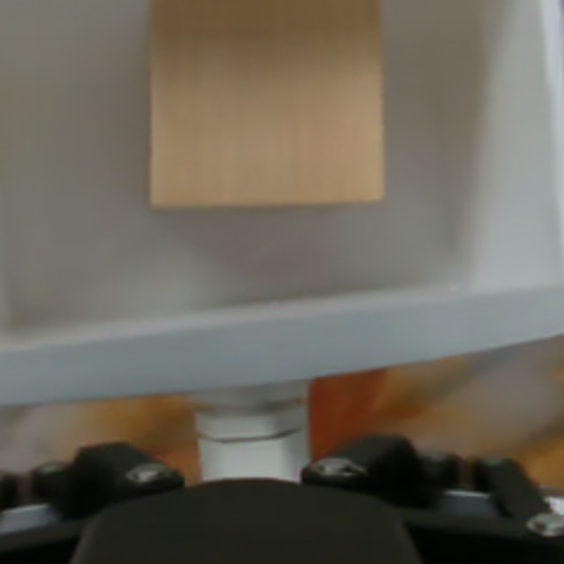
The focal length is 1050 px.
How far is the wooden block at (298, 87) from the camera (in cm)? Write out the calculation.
Physical size ≈ 5.9 cm
Opposite edges: (150, 87), (380, 87)
Size in the image = 380 − 150 = 230 px
Distance from the camera = focal length × physical size ÷ size in the image = 1050 × 5.9 ÷ 230 = 26.9 cm
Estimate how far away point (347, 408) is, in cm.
42.8
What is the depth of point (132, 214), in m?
0.326
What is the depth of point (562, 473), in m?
0.435
